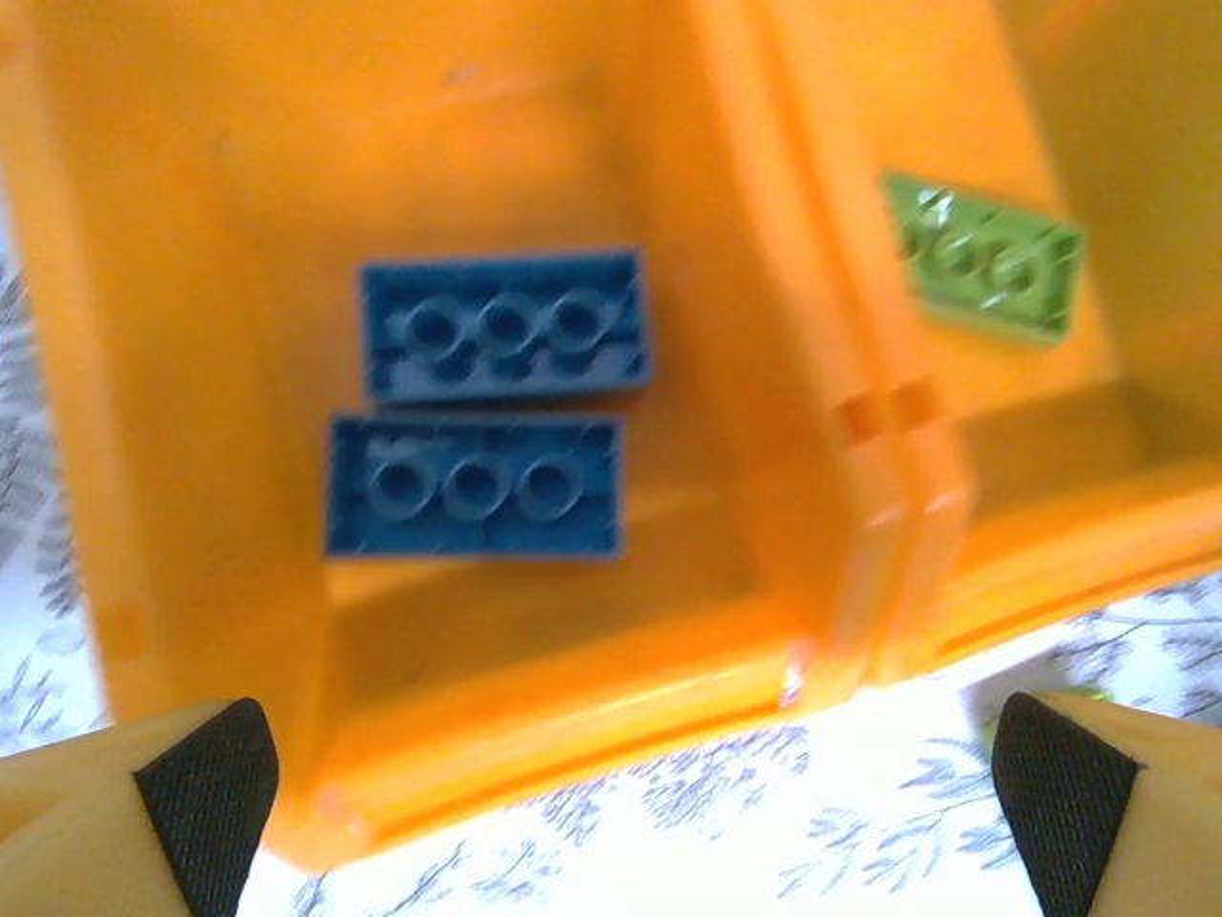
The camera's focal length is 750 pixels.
> If the blue brick located at <422, 482> stays put, which way does the lime green lego located at <995, 266> go to reach it, right or left?
left
> Quick one: the blue brick located at <422, 482> narrower than 1.3 centimetres? (yes/no)
no
> Image-space vertical direction needed to move the blue brick located at <422, 482> onto the lime green lego located at <995, 266>: up or down?
up
